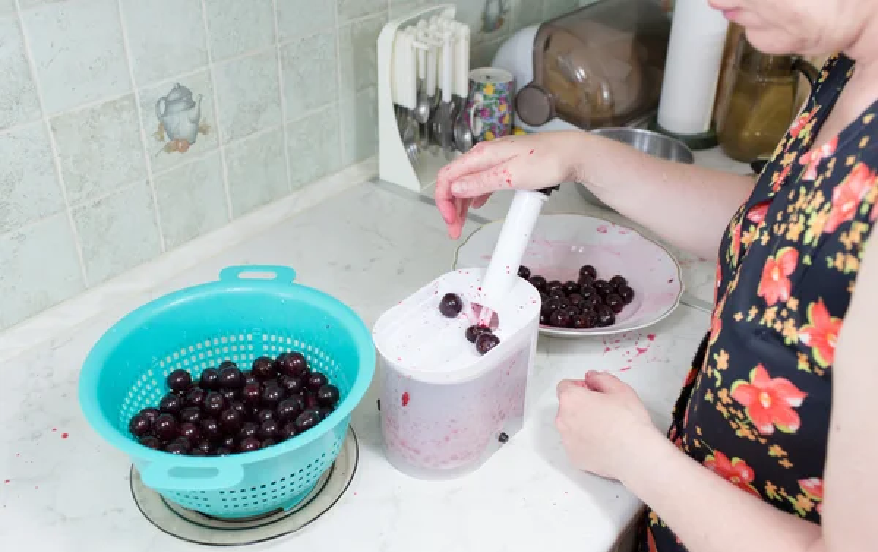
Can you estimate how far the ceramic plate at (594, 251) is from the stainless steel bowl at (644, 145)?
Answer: ~0.28 m.
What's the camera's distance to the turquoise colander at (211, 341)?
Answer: ~1.26 m.
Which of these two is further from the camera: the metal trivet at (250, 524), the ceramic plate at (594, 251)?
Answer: The ceramic plate.
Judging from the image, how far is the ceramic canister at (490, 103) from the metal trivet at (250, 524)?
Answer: ~0.73 m.
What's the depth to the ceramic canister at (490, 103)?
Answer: ~1.69 m.
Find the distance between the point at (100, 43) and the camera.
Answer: ~1.31 m.
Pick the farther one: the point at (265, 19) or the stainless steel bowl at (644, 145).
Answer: The stainless steel bowl at (644, 145).
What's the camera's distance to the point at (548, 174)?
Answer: ~1.25 m.
